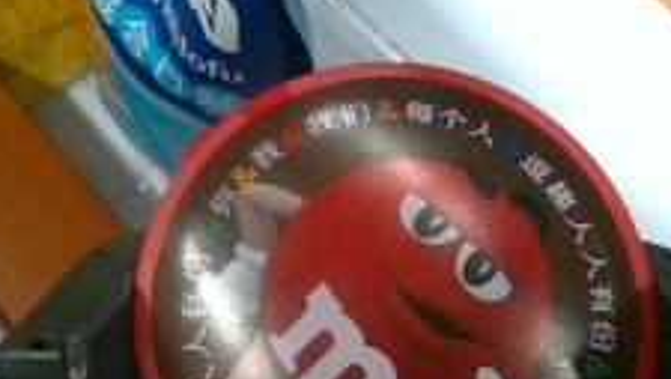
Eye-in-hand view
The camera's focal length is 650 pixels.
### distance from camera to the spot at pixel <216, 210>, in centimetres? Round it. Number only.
8

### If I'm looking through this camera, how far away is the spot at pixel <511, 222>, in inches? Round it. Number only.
3

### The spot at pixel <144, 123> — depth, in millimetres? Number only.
220

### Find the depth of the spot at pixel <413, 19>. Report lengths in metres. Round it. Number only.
0.32

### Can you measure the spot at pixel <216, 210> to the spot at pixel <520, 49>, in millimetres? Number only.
266

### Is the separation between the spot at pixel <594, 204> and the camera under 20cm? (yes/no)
yes

